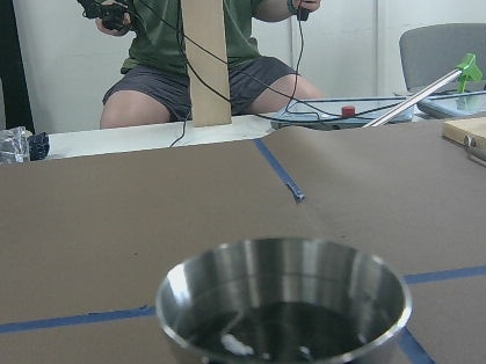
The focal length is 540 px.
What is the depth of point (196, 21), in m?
1.244
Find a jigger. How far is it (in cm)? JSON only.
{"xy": [281, 327], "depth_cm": 12.5}
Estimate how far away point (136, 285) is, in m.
0.353
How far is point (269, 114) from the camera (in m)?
1.375
